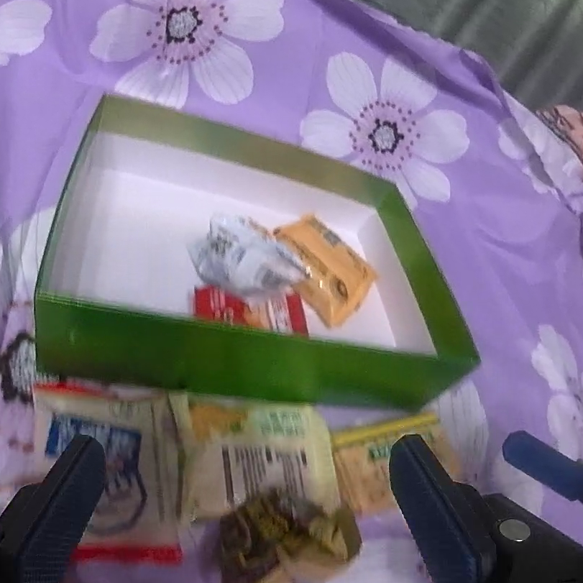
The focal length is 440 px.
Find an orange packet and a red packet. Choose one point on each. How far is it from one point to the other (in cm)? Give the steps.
Orange packet: pixel (331, 269), depth ≈ 32.2 cm
Red packet: pixel (248, 308), depth ≈ 27.9 cm
Offset in the image plane ≈ 6.8 cm
Depth offset = 32.2 − 27.9 = 4.3 cm
Total distance = √(offset in the image plane² + depth offset²) = √(6.8² + 4.3²) = 8.0 cm
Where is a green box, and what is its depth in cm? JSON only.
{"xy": [241, 359], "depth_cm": 22.0}
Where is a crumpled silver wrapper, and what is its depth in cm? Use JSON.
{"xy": [241, 254], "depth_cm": 26.7}
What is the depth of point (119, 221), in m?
0.31
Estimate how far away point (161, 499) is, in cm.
19.3
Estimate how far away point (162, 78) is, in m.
0.46
